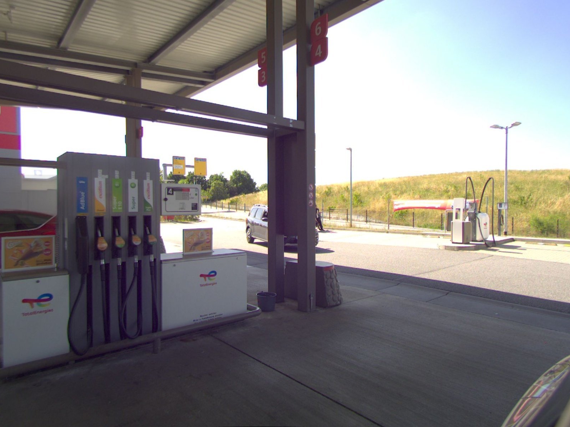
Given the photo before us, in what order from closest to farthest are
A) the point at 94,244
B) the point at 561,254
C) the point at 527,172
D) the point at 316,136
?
the point at 94,244
the point at 316,136
the point at 561,254
the point at 527,172

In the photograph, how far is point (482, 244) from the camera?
43.7 feet

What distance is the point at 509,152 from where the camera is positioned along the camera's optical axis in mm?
17016

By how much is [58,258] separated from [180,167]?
57.3m

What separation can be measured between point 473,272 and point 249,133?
6349mm

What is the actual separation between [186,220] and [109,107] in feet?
102

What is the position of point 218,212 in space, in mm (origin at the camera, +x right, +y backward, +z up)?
(-10080, -53110, 140)

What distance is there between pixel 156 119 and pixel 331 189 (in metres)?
55.5

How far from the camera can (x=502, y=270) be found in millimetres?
9097

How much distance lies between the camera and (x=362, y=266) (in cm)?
932

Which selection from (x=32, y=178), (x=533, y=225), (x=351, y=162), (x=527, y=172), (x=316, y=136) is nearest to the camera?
(x=32, y=178)

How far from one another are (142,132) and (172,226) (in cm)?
1755

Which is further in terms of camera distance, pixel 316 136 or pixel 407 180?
pixel 407 180

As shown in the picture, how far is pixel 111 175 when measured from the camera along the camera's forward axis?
3509 mm

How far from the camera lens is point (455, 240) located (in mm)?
13622

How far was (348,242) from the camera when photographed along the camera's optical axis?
52.7ft

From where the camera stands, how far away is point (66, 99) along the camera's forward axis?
12.0 feet

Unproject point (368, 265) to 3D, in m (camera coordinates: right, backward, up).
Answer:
(2.15, -9.41, -1.32)

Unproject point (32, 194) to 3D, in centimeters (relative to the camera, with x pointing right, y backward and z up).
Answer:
(-229, -306, 17)

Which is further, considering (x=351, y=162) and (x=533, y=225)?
(x=533, y=225)

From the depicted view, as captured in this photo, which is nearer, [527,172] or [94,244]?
[94,244]

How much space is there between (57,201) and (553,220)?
1433 inches

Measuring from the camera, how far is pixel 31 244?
129 inches
